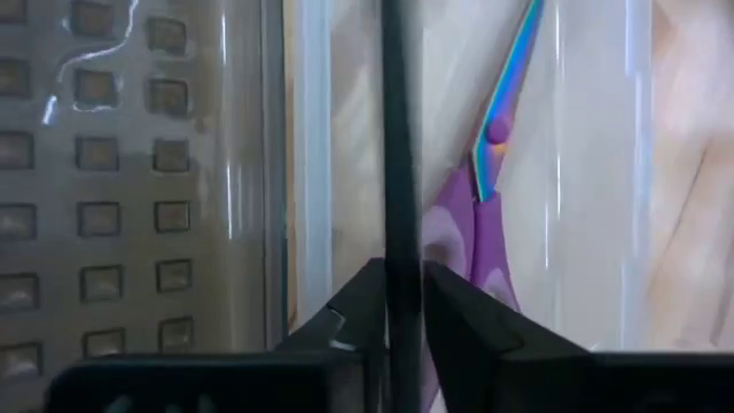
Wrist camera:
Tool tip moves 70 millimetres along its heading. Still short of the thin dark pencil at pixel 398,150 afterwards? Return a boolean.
False
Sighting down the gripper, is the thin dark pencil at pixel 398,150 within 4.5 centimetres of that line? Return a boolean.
True
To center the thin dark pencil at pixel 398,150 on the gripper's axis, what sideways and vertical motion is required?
1 millimetre to the left / 31 millimetres up
